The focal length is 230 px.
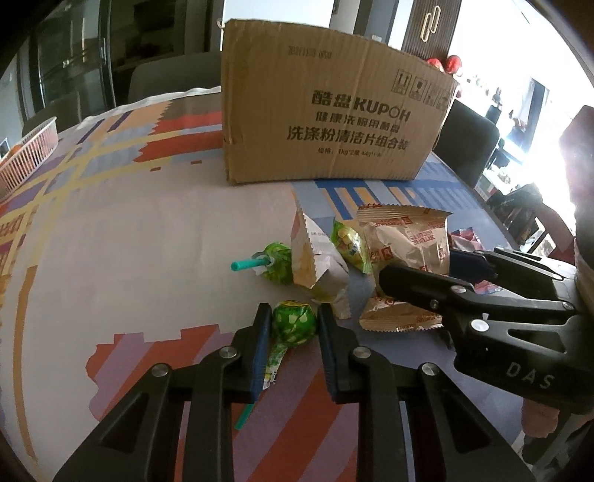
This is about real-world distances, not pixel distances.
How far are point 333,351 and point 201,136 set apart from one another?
308mm

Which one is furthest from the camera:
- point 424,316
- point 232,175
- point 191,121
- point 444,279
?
point 191,121

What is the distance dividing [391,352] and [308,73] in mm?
204

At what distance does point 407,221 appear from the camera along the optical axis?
0.123 meters

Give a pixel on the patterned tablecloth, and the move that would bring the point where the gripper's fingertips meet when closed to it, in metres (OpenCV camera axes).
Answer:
[130, 241], offset (-0.134, -0.044, 0.022)

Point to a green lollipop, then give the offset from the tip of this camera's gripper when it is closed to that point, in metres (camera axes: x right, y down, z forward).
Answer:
[294,322], offset (0.000, -0.001, -0.024)

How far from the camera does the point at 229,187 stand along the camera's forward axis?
0.671 ft

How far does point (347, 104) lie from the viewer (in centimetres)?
15.8

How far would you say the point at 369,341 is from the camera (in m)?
0.133

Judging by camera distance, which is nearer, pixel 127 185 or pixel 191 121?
pixel 127 185

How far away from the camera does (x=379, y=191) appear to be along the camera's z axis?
0.235m

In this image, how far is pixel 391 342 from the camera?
134 mm

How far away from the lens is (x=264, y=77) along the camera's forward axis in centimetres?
12.6

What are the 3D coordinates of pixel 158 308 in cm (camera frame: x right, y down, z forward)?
(-8.8, 3.7, 12.6)

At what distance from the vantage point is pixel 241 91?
0.431 ft

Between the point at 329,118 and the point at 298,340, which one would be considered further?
the point at 329,118

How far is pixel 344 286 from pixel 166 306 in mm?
113

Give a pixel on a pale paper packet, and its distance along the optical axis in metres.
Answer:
(316, 260), 0.101 metres

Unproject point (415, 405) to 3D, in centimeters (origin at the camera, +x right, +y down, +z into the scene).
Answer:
(4.2, 5.4, 5.8)
